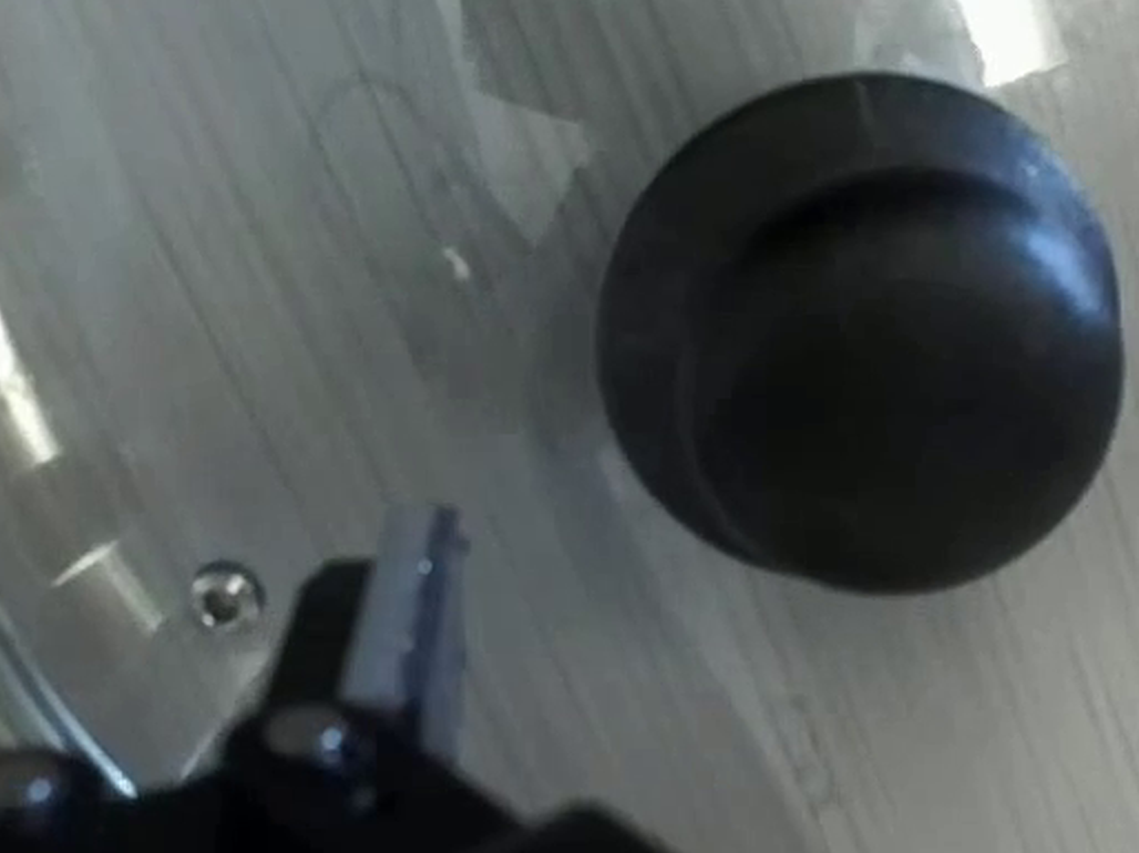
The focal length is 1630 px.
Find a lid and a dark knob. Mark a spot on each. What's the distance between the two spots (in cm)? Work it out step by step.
Lid: at (849, 89), depth ~ 18.0 cm
Dark knob: at (860, 295), depth ~ 15.9 cm
Offset in the image plane ~ 2.4 cm
Depth offset = 18.0 - 15.9 = 2.1 cm
Distance = sqrt(offset in the image plane**2 + depth offset**2) = sqrt(2.4**2 + 2.1**2) = 3.2 cm
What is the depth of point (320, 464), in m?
0.229
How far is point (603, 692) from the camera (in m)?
0.241
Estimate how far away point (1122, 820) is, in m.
0.250
